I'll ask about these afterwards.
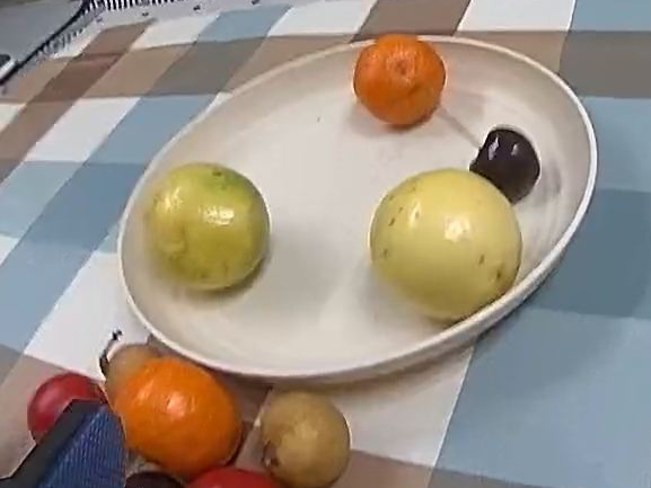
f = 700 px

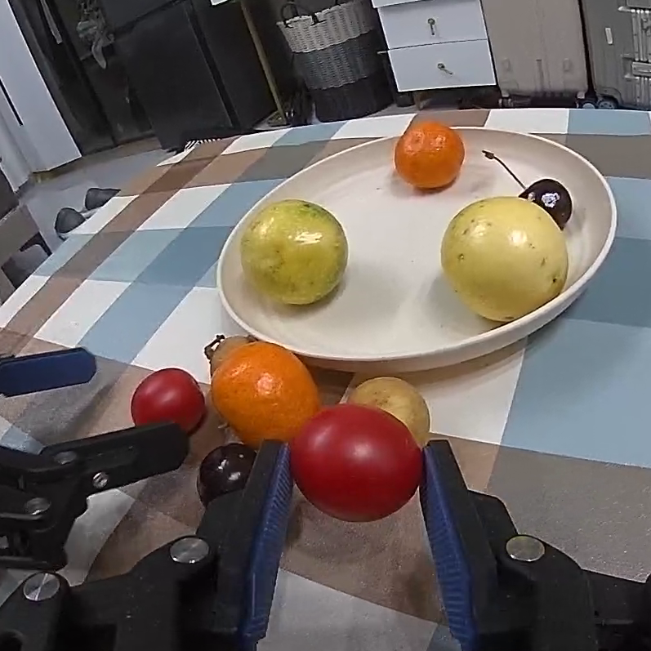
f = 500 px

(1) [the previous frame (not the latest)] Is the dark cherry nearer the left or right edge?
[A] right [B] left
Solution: [A]
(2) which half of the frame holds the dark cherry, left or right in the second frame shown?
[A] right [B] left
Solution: [B]
